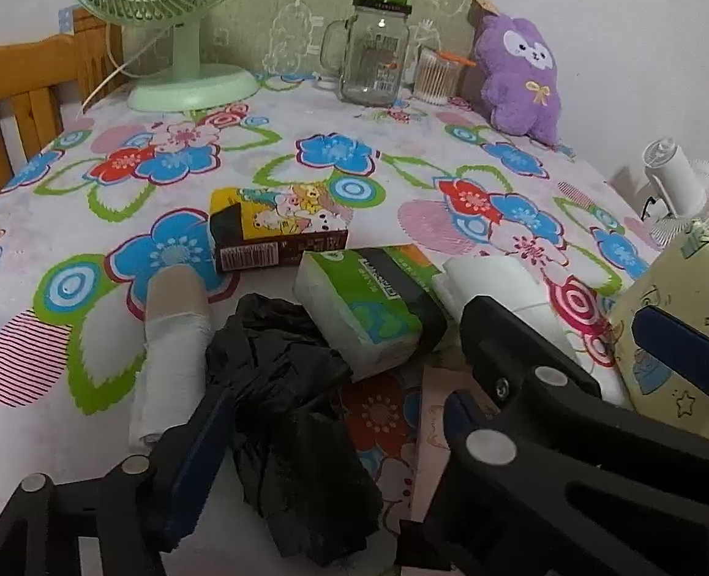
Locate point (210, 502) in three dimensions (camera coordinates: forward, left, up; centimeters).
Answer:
(11.5, 5.2, -7.9)

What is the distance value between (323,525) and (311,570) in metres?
0.029

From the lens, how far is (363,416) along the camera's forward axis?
15.2cm

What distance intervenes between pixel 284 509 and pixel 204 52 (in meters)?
0.601

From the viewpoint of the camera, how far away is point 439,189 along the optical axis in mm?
301

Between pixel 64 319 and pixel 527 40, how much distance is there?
63.3 cm

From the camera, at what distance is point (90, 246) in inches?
7.64

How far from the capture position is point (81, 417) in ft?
0.405

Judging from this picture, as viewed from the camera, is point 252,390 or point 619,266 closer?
point 252,390

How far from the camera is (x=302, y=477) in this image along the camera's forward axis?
0.336 feet

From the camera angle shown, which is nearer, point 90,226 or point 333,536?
point 333,536

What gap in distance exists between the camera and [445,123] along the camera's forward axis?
0.436 m

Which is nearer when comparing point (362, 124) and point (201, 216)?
point (201, 216)

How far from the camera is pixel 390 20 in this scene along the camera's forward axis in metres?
0.360

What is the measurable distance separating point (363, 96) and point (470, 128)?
0.144 m

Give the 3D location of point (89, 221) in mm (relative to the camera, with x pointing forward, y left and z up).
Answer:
(211, 182, 47)

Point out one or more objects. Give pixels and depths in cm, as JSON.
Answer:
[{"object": "crumpled black cloth", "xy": [297, 429], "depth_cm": 10.8}]

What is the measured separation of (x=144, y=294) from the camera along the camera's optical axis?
0.177 metres
